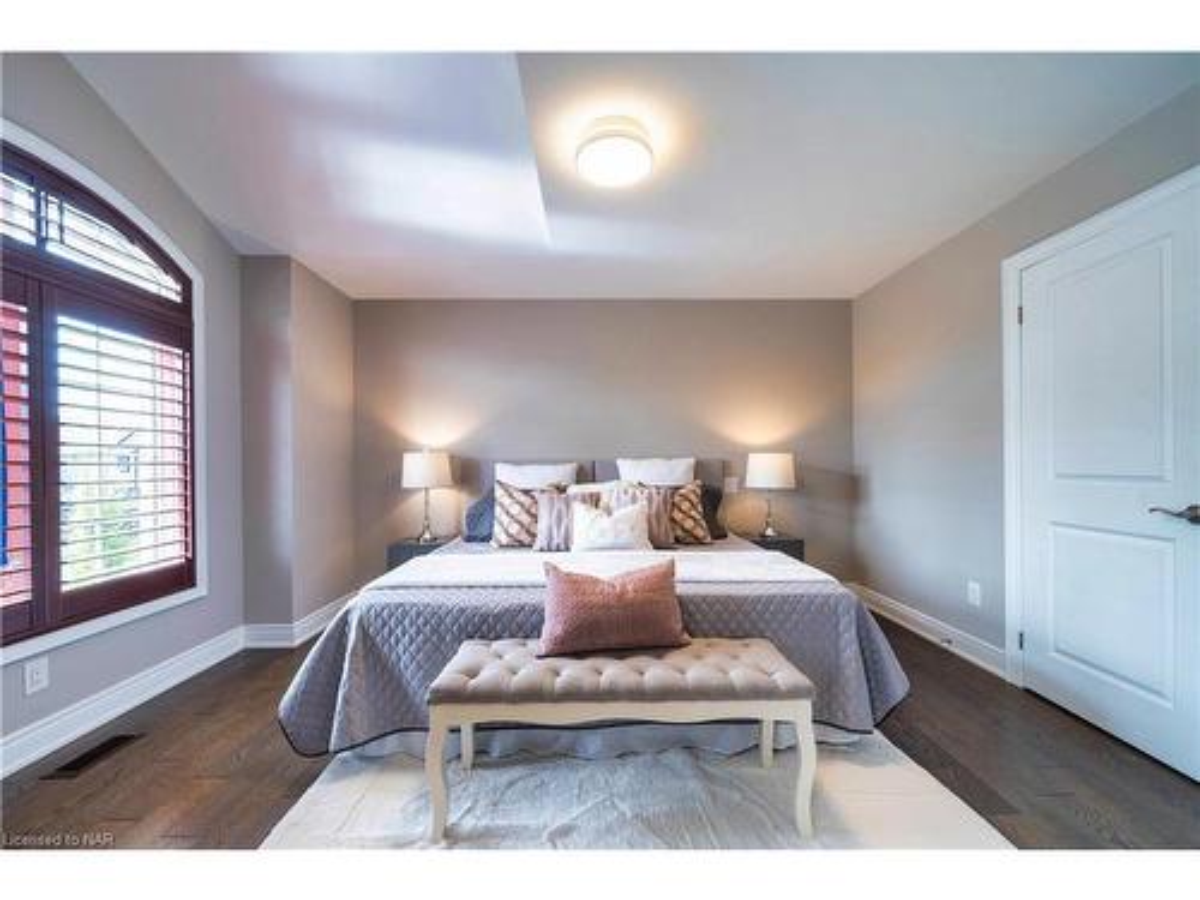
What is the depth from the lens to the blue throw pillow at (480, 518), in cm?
342.4
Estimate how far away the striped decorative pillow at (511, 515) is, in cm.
314.6
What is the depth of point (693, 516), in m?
3.209
